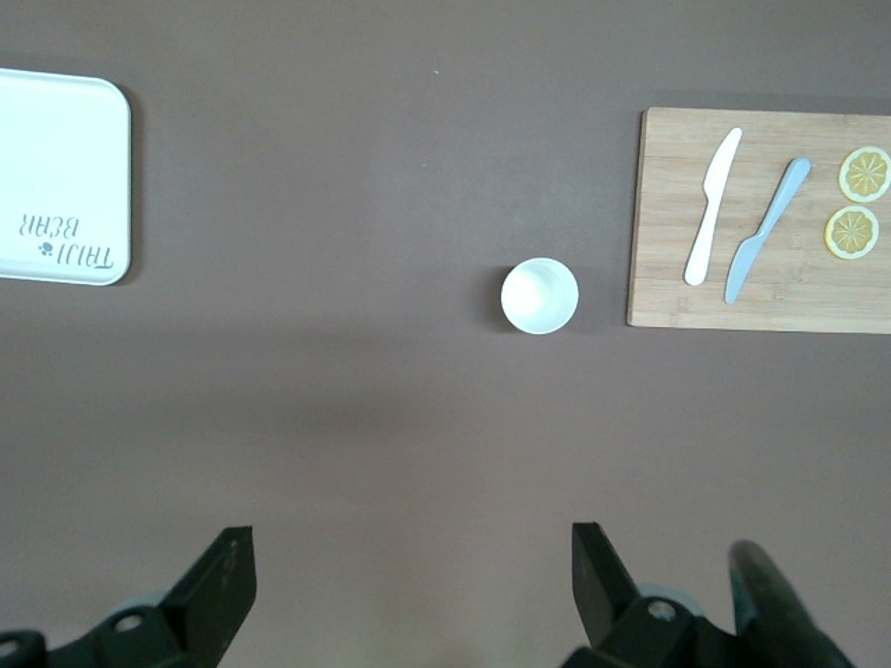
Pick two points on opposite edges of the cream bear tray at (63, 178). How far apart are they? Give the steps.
Physical size ≈ 22.2 cm
Edges: (66, 75), (66, 283)
Size in the image = 283 - 75 = 208 px
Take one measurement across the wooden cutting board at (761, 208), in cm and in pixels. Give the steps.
Physical size ≈ 24.0 cm
Edges: (758, 331), (765, 111)
Size in the image = sqrt((765 - 758)^2 + (331 - 111)^2) = 220 px
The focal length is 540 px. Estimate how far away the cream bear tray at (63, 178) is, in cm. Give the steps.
Depth = focal length * physical size / size in the image = 540 * 22.2 / 208 = 57.6 cm
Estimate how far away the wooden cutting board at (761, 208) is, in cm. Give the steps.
Depth = focal length * physical size / size in the image = 540 * 24.0 / 220 = 58.9 cm
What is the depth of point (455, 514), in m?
0.653
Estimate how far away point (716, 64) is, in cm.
58.2
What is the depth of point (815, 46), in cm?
58.1
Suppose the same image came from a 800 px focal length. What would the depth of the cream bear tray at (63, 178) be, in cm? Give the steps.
Depth = focal length * physical size / size in the image = 800 * 22.2 / 208 = 85.4 cm
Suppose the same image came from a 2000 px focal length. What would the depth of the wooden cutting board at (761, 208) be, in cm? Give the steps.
Depth = focal length * physical size / size in the image = 2000 * 24.0 / 220 = 218.2 cm
